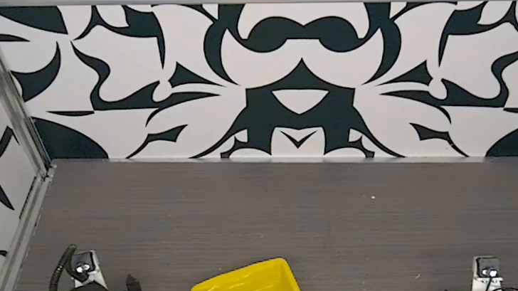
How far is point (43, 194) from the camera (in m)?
1.224
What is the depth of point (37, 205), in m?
1.209
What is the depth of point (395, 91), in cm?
113.9
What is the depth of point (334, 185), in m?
1.261
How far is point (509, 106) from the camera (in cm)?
116.6
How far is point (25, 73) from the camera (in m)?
1.107
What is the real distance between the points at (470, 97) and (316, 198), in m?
0.397
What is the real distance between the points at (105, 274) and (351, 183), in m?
0.615
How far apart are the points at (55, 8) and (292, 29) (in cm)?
44.0
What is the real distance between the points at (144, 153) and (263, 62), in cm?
37.9
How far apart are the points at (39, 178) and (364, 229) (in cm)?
77.3
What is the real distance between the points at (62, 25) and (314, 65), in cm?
49.3
